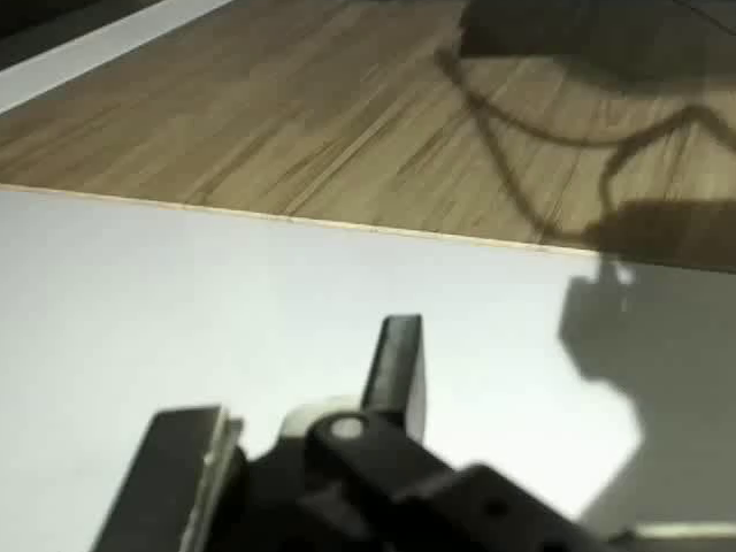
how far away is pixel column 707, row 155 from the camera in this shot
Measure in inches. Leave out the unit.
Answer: 32.7
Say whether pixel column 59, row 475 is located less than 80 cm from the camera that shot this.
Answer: yes
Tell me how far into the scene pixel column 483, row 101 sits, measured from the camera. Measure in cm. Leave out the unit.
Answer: 101.2
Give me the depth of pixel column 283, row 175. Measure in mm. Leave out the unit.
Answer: 888
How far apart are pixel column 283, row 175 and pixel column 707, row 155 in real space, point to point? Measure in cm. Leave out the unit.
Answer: 43.9
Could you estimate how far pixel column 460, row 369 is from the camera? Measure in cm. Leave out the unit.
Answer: 59.5
